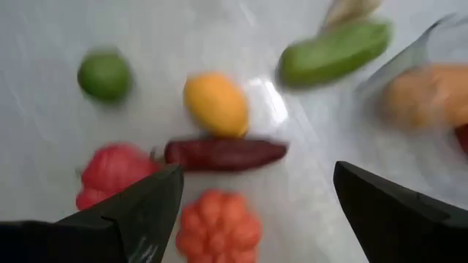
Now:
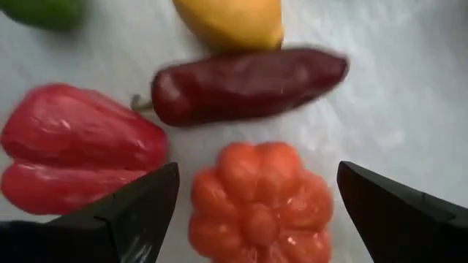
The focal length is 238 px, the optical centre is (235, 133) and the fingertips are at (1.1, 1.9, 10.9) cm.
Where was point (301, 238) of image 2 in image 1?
[239, 252]
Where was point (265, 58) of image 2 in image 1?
[234, 143]
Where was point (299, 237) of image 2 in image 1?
[237, 251]
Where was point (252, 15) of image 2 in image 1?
[230, 117]
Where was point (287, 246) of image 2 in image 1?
[230, 255]
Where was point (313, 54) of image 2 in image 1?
[264, 144]
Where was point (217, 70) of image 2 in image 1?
[205, 147]
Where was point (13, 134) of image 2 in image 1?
[89, 174]
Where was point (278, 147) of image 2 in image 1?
[235, 197]
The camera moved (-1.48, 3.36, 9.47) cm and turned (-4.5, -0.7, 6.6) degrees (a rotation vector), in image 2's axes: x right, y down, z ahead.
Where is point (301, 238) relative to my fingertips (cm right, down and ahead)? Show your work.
In image 1: (239, 252)
Lens distortion: small
With the camera's turn undone = (239, 252) rotated by (4.5, 0.7, -6.6) degrees = (254, 228)
Disparity in x = 254 - 301 = -47 px
Pixels from centre = 254 - 235 = 19 px
Depth = (focal length * move right - pixels from centre * move ahead) / disparity = (238 * (-1.48) - 19 * 9.47) / (-47) = (-352.24 - 179.93) / (-47) = -532.17 / (-47) = 11.3 cm
Right of the camera = (x - centre x) * depth / focal length = (301 - 235) * 11.3 / 238 = 3.1 cm
Down from the camera = (y - centre y) * depth / focal length = (238 - 133) * 11.3 / 238 = 5.0 cm
From the fingertips = (right, down, depth) - fingertips = (3.1, 5.0, 11.3) - (1.1, 1.9, 10.9) = (2.0, 3.1, 0.4) cm
Would closing now pinch that exact spot? no
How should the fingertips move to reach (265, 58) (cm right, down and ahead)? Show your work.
In image 1: (234, 143)
Lens distortion: small
With the camera's turn undone = (234, 143) rotated by (4.5, 0.7, -6.6) degrees = (237, 124)
Disparity in y = 124 - 58 = 66 px
Pixels from centre = 124 - 133 = -9 px
Depth = (focal length * move down - pixels from centre * move ahead) / disparity = (238 * 3.36 - (-9) * 9.47) / 66 = (799.68 - (-85.23)) / 66 = 884.91 / 66 = 13.4 cm
Right of the camera = (x - centre x) * depth / focal length = (265 - 235) * 13.4 / 238 = 1.7 cm
Down from the camera = (y - centre y) * depth / focal length = (58 - 133) * 13.4 / 238 = -4.2 cm
From the fingertips = (right, down, depth) - fingertips = (1.7, -4.2, 13.4) - (1.1, 1.9, 10.9) = (0.6, -6.1, 2.5) cm
Would closing now pinch that exact spot? no
